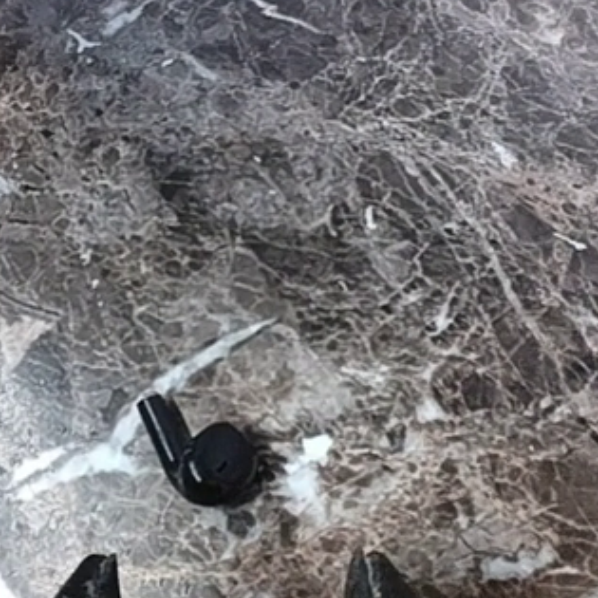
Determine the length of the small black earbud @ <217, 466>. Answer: Around 0.026 meters long.
